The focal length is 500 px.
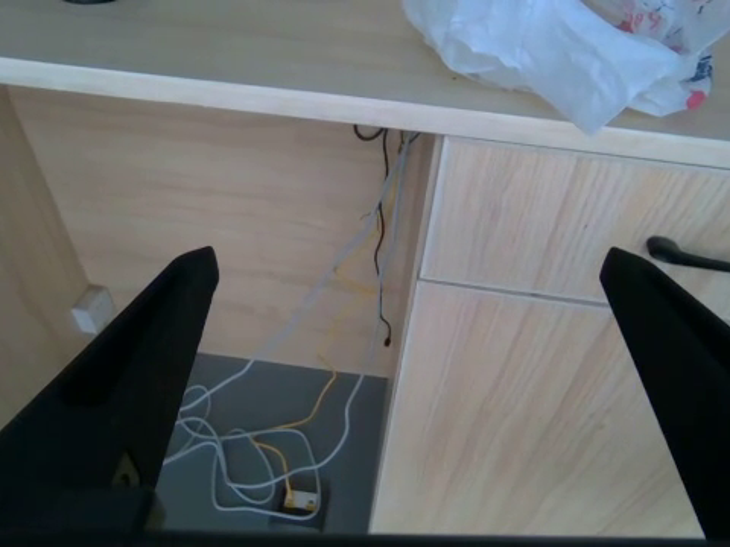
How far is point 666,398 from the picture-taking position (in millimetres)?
99

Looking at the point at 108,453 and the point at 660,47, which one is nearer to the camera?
the point at 108,453

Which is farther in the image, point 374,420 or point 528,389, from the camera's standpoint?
point 374,420

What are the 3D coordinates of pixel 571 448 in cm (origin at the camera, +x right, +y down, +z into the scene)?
(20.7, 17.7, 49.2)

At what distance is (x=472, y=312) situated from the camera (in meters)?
0.38

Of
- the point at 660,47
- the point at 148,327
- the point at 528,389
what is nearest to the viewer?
the point at 148,327

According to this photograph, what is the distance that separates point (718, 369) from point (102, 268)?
1203 mm

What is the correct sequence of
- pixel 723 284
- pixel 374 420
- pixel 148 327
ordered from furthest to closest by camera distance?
pixel 374 420 > pixel 723 284 > pixel 148 327

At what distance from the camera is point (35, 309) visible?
98.4 cm

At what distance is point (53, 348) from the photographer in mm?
1048

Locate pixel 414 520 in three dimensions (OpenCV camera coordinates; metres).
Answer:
(0.068, 0.339, 0.674)

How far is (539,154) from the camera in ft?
0.94

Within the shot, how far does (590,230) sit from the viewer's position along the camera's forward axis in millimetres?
316

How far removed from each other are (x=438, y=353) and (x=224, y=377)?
2.928ft

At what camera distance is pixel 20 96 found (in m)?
0.86

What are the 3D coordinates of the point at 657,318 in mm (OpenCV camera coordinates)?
(62, 10, 104)

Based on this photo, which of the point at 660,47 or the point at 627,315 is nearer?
the point at 627,315

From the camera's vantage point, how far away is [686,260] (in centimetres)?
30.7

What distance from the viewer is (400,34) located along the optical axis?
0.35 m

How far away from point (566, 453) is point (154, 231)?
85.6cm

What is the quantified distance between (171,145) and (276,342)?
0.52 m

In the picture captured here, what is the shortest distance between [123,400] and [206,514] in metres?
1.06

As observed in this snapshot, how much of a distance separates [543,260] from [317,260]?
0.70m
